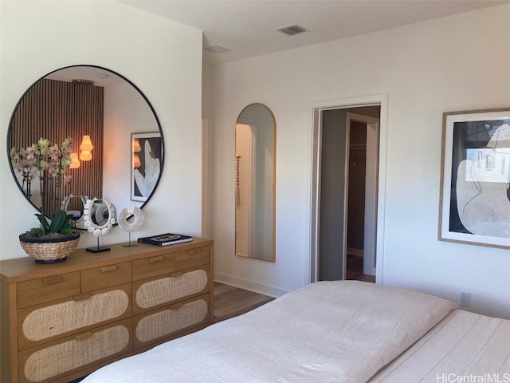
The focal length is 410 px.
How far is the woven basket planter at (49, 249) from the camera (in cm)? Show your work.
Endpoints: (19, 241), (80, 239)
Real size ≈ 35.3 cm
Size in the image = sqrt((80 - 19)^2 + (241 - 239)^2) = 61 px
Depth = focal length * real size / size in the image = 410 * 35.3 / 61 = 237.3 cm
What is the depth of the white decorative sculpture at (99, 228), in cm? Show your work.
Endpoints: (96, 198), (101, 252)
Real size ≈ 37.4 cm
Size in the image = sqrt((101 - 96)^2 + (252 - 198)^2) = 54 px
Depth = focal length * real size / size in the image = 410 * 37.4 / 54 = 284.0 cm
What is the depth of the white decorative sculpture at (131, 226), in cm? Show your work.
Endpoints: (131, 206), (131, 247)
Real size ≈ 29.8 cm
Size in the image = 247 - 206 = 41 px
Depth = focal length * real size / size in the image = 410 * 29.8 / 41 = 298.0 cm
